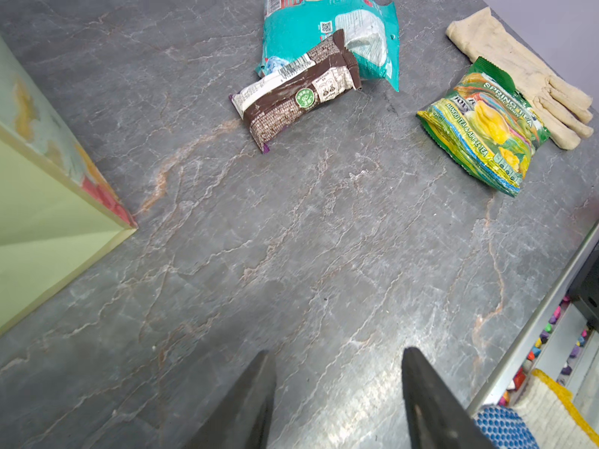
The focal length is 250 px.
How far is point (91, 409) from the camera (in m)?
0.144
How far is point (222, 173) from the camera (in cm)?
21.6
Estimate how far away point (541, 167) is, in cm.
32.2
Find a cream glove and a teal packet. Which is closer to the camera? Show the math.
Cream glove: at (478, 34), depth ≈ 39.5 cm
Teal packet: at (301, 22), depth ≈ 25.8 cm
Compare the depths: 25.8 < 39.5
Closer to the camera: teal packet
